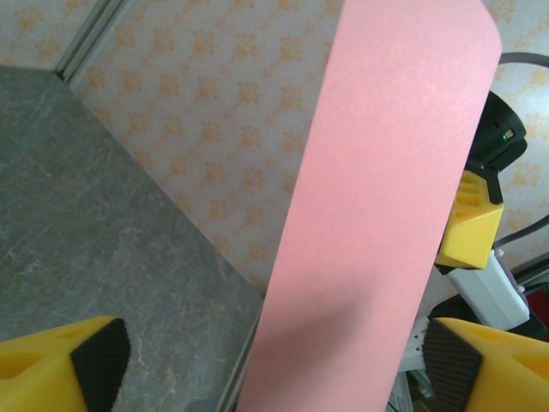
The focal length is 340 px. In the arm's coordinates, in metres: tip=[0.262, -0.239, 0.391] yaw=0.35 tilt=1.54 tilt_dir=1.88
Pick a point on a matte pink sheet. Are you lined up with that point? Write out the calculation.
Matte pink sheet: at (410, 70)
Going straight down, the gripper lands at: (274, 331)
Gap right in the picture ≈ -0.020 m, after correcting for the viewing angle (in raw pixels, the point is right of the landing spot)
Gap up in the picture ≈ 0.031 m
Picture right, in the arm's axes = (cos(yaw), sin(yaw)) = (cos(0.35), sin(0.35)) = (0.939, 0.343)
Picture up, in the arm's axes = (-sin(yaw), cos(yaw)) = (-0.343, 0.939)
Move = gap right · picture right + gap up · picture up = -0.020 · (0.939, 0.343) + 0.031 · (-0.343, 0.939) = (-0.029, 0.022) m
Target = tip + move = (0.262, -0.239) + (-0.029, 0.022) = (0.233, -0.217) m
Length of the move = √((-0.029)² + 0.022²) = 0.036 m
Lined up (within 0.02 m)? 0.036 ≥ 0.02, so no
